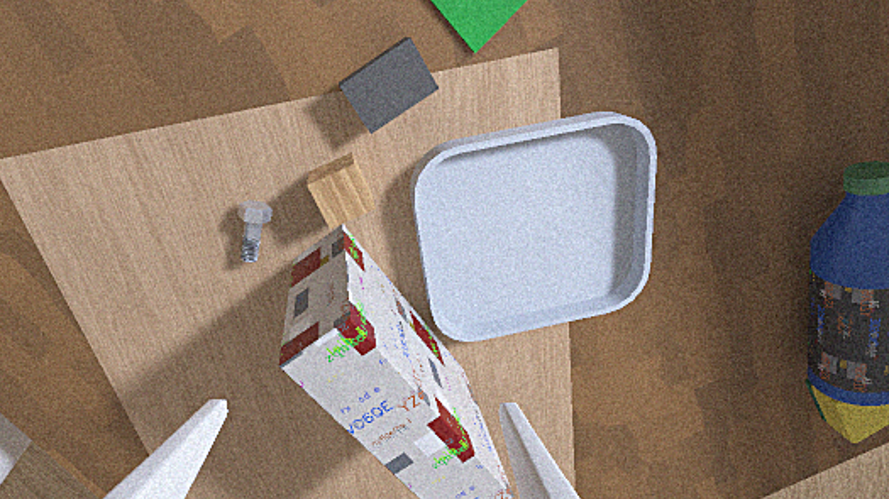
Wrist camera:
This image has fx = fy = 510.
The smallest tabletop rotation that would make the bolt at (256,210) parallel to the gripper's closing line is 77 degrees.
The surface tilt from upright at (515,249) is 90 degrees.
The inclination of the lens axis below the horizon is 63 degrees.
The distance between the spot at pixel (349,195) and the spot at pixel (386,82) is 7cm.
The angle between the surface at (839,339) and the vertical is 23 degrees.
